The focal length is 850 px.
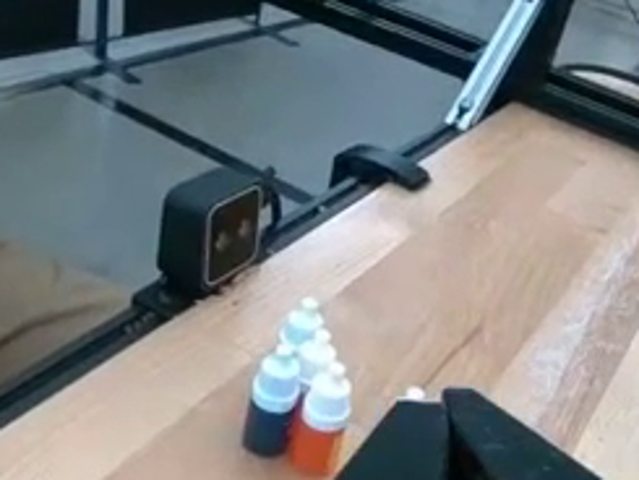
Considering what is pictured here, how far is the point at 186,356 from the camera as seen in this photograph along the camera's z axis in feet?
1.23

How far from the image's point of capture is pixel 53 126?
7.501 feet

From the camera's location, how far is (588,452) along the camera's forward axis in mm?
370

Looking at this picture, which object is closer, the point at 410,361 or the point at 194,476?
the point at 194,476

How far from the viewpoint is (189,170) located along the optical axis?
2.21 meters

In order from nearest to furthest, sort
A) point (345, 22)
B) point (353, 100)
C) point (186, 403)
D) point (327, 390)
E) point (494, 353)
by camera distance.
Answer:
point (327, 390) → point (186, 403) → point (494, 353) → point (345, 22) → point (353, 100)

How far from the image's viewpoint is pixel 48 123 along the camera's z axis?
2280mm

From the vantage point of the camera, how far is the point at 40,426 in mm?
324

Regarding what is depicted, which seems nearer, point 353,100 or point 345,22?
point 345,22

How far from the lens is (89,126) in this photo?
2.33 meters

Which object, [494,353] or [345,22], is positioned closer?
[494,353]

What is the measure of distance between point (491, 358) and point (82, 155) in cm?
190.5

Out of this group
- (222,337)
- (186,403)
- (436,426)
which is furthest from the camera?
(222,337)

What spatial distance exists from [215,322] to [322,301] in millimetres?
60

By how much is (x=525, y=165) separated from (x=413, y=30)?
9.17 inches

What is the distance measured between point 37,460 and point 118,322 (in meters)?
0.09

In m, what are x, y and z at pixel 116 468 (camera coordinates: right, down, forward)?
(-0.075, 0.085, 0.313)

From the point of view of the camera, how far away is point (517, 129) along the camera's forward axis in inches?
27.35

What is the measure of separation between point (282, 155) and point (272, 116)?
26.6 cm

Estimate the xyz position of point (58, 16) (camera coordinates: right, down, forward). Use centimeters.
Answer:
(-77.2, -66.0, 258.0)

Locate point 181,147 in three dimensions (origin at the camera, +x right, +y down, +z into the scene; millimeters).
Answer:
(-371, -248, 2326)

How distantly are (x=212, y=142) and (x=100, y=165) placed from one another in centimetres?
34.7

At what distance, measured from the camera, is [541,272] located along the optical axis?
1.641ft
